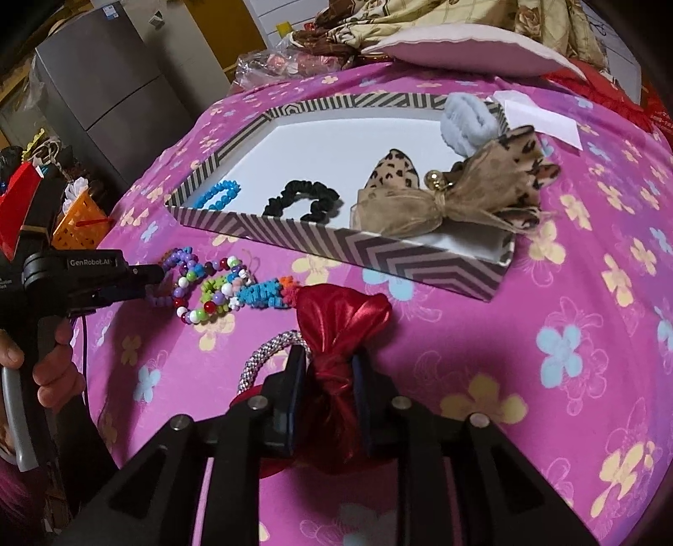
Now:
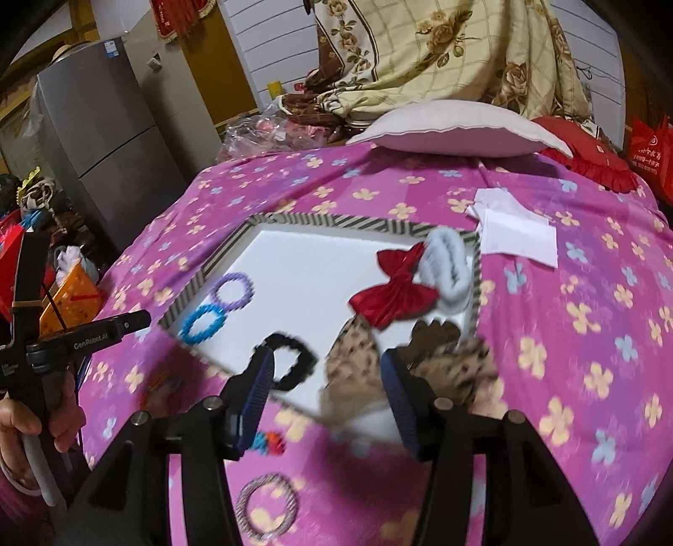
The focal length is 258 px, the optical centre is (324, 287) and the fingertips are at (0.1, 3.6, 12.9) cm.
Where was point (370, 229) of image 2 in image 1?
[390, 105]
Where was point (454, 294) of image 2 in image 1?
[484, 132]
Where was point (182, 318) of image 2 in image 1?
[193, 200]
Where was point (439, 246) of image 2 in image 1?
[460, 102]
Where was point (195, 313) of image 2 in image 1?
[207, 193]
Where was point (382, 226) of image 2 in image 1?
[403, 101]
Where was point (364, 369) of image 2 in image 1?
[404, 188]
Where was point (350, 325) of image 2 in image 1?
[384, 160]
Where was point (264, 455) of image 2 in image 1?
[278, 306]
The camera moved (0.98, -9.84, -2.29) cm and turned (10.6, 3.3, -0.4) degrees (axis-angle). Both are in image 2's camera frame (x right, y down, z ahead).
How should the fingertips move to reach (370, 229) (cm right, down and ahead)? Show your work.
Same point in image 1: (390, 105)
Lens distortion: too large to triangulate
Depth by eye ~ 31.0 cm
Right of the camera ~ 5.6 cm
Down from the camera ~ -7.2 cm
From the fingertips = (right, down, depth) - fingertips = (5.6, -7.2, 31.0) - (0.1, 3.6, 12.9) = (5.5, -10.8, 18.1) cm
Between the fingers? no
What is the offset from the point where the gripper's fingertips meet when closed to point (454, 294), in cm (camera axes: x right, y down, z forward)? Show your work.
Same point in image 1: (484, 132)
Lens distortion: too large to triangulate
Depth by eye ~ 19.8 cm
Right of the camera ~ 11.0 cm
Down from the camera ~ 0.6 cm
From the fingertips = (right, down, depth) - fingertips = (11.0, 0.6, 19.8) - (0.1, 3.6, 12.9) = (10.9, -3.0, 6.9) cm
Between the fingers? no
